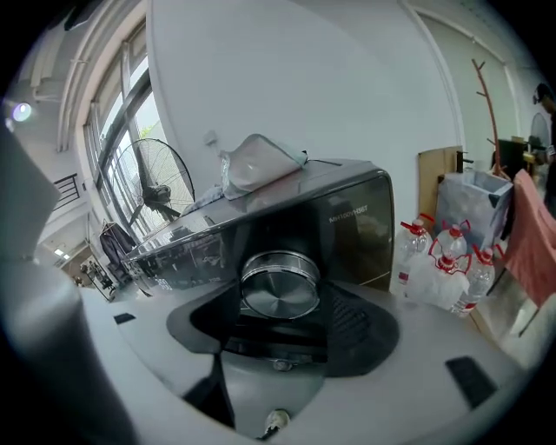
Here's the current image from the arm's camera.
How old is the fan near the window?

Can't tell from the photo.

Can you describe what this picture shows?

A wide-angle view of a room shows a gripper in front of a dark appliance with a round metallic part, with a fan by tall windows on the left and clear bottles with red tops on the right.

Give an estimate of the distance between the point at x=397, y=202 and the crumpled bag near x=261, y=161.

~132.4 cm.

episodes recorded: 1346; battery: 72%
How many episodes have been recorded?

1346 episodes have been recorded.

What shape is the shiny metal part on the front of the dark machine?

It is round.

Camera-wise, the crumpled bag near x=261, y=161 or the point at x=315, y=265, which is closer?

The point at x=315, y=265.

